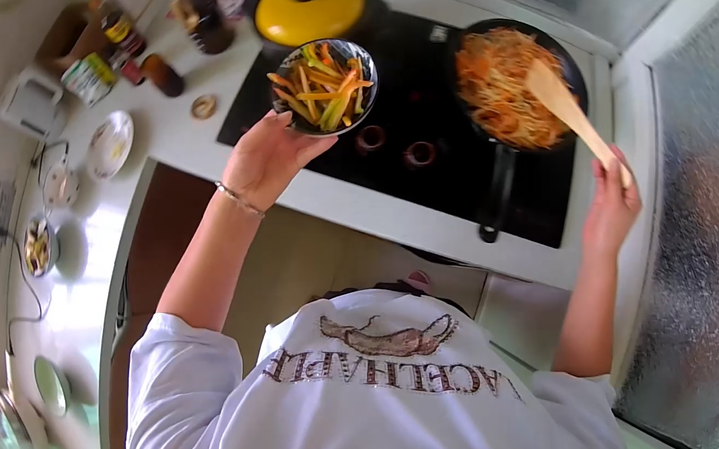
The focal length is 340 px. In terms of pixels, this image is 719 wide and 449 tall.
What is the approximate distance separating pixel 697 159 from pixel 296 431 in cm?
63.5

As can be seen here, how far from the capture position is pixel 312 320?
0.350 m

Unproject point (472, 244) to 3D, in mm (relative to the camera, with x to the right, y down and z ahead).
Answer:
(203, 37, 582)

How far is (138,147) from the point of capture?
643 mm

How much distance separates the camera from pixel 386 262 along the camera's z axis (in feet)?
4.416

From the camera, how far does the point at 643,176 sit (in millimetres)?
449

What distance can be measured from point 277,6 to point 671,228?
73.8cm

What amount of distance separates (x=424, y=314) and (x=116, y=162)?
741 mm

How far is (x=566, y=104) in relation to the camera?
34.1 centimetres

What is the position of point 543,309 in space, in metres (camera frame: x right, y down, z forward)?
(0.467, 0.225, 0.748)

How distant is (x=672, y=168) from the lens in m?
0.382

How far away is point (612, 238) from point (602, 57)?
587 millimetres

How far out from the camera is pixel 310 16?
17.49 inches

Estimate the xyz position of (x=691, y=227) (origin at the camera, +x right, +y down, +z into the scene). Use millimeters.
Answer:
(500, 16, 320)

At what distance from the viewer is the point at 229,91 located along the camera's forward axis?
25.10 inches

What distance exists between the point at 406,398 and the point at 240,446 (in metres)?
0.128

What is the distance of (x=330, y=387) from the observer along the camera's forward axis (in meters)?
0.237

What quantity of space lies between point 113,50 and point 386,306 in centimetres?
83.6
